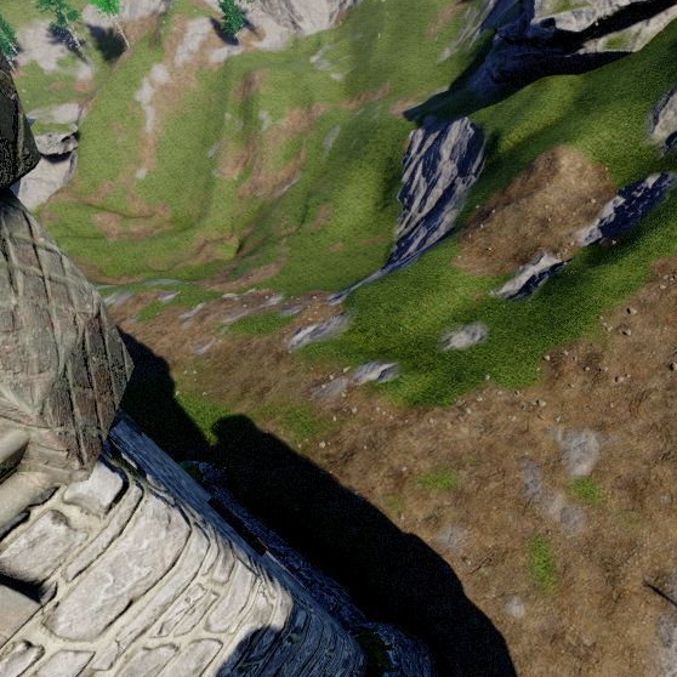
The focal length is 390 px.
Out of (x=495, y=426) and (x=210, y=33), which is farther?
(x=210, y=33)

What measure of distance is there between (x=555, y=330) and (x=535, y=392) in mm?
3494

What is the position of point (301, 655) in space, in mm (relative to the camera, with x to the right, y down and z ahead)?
(-619, 5301, 6571)

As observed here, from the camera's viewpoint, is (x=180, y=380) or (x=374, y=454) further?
(x=180, y=380)

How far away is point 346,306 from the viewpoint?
27.8 metres

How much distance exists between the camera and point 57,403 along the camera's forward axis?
1.94 metres

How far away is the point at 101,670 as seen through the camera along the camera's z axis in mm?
3395

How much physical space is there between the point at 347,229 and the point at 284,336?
1916cm

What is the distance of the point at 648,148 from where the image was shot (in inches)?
914

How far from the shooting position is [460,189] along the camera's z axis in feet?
109

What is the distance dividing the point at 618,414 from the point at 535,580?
731 cm

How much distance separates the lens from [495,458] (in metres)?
15.8

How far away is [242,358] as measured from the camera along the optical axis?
26.4 m

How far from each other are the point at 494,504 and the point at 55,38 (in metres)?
97.9

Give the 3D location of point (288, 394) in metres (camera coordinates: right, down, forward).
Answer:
(-2.86, 3.18, 22.10)

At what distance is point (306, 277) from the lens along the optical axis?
3643cm

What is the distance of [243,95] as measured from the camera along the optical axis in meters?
59.6

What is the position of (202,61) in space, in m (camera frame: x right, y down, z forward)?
(-22.50, -45.77, 63.45)

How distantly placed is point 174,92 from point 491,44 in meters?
48.1

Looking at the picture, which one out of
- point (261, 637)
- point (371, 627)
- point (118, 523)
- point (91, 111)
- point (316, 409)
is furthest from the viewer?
point (91, 111)

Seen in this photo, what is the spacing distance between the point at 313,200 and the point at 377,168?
8295mm

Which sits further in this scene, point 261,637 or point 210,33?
point 210,33

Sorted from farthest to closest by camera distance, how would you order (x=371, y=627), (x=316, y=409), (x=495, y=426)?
1. (x=316, y=409)
2. (x=495, y=426)
3. (x=371, y=627)
